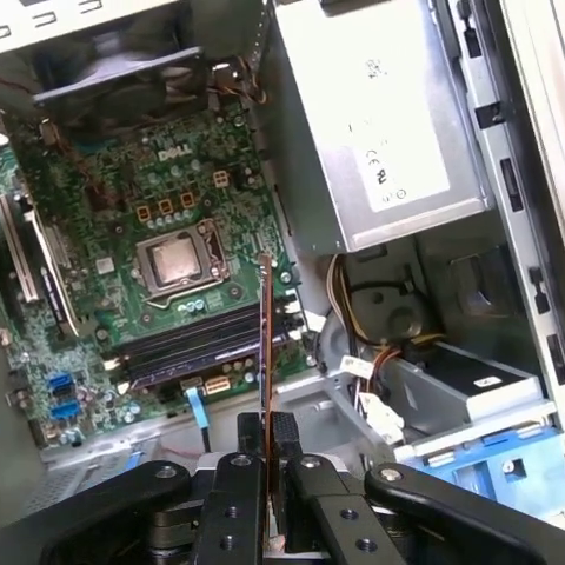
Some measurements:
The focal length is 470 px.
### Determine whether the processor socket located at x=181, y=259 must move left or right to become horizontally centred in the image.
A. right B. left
A

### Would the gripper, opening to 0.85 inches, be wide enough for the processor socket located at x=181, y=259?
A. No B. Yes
A

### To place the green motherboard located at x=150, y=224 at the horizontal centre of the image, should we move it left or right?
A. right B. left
A

